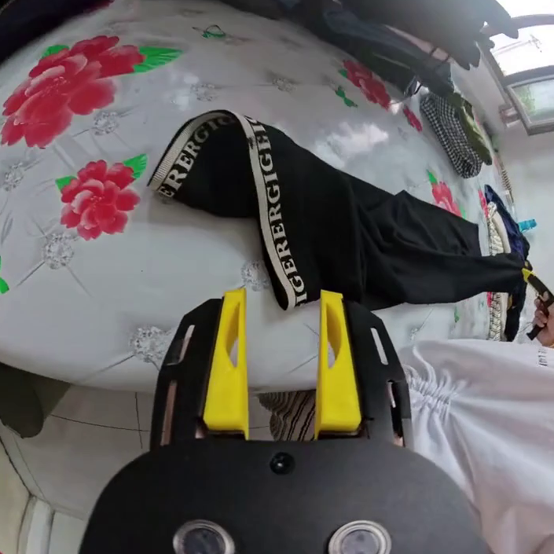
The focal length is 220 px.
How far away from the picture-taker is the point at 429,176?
37.4 centimetres

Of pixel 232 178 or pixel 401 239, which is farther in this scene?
pixel 401 239

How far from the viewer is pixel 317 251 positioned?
20.5cm

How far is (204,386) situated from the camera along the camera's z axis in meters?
0.068

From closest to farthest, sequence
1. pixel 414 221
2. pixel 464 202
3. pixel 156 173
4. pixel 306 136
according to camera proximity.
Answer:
1. pixel 156 173
2. pixel 306 136
3. pixel 414 221
4. pixel 464 202

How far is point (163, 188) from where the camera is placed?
153mm

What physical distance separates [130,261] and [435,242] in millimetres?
451

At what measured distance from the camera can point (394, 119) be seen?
0.340 metres

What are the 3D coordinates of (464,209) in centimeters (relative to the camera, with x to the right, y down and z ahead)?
(51.7, -19.8, 46.4)

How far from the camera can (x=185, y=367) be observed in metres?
0.074

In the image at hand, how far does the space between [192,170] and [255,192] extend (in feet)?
0.175

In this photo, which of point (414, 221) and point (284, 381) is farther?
point (414, 221)

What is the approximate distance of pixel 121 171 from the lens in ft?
0.498

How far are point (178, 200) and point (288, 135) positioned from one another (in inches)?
5.91

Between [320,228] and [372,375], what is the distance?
15.3cm

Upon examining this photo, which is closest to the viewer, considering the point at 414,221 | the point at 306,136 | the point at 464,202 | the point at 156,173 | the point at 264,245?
the point at 156,173

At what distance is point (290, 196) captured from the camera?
184 millimetres

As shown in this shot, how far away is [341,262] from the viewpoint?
207mm

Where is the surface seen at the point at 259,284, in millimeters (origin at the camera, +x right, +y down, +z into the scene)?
(-16, 6, 197)

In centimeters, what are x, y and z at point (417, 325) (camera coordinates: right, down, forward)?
(22.6, 7.6, 30.6)

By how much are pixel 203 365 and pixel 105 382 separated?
146mm

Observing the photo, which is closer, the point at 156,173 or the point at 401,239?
the point at 156,173

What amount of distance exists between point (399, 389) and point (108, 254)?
0.202 meters
